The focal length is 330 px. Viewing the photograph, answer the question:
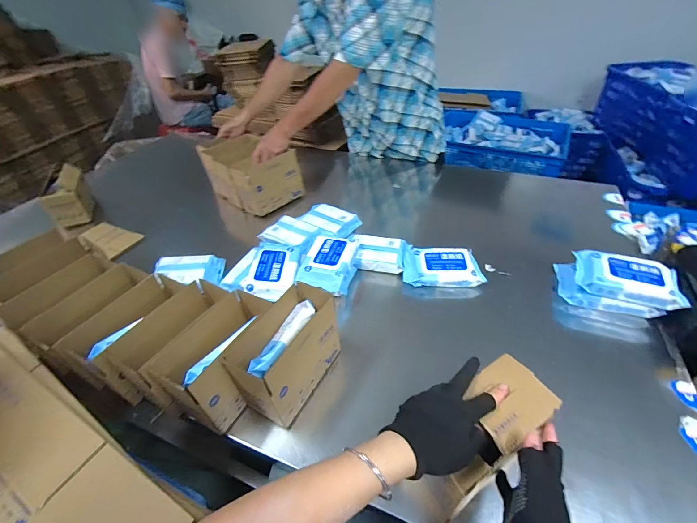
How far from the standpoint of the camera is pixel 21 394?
50.3cm

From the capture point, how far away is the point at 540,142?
227.5 cm

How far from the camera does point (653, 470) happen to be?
18.69 inches

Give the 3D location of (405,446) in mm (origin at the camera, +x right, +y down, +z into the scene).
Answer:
(58, 186, 330)

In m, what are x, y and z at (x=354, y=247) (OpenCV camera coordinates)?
(0.015, -0.034, 0.784)

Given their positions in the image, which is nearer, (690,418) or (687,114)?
(690,418)

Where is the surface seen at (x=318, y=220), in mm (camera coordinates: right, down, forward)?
(-89, -119, 951)

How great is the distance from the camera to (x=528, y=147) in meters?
2.197

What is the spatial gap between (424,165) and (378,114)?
0.279m

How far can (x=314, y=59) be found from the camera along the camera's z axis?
3.901 feet

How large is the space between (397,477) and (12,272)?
2.595 ft

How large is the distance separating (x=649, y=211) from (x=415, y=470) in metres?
1.821

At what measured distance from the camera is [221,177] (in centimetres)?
102.1

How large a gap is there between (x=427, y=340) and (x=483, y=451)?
0.331m

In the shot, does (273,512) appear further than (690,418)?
No

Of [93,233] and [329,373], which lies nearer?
[329,373]

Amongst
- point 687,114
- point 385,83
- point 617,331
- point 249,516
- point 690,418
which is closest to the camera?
point 249,516

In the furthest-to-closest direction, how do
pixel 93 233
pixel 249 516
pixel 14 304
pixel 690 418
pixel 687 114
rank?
pixel 687 114, pixel 93 233, pixel 14 304, pixel 690 418, pixel 249 516

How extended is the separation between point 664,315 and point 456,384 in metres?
0.570

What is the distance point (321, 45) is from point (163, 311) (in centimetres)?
106.2

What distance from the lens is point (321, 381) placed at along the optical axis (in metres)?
0.604

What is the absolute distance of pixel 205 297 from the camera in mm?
638

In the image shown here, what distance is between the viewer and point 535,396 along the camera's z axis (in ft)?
1.341
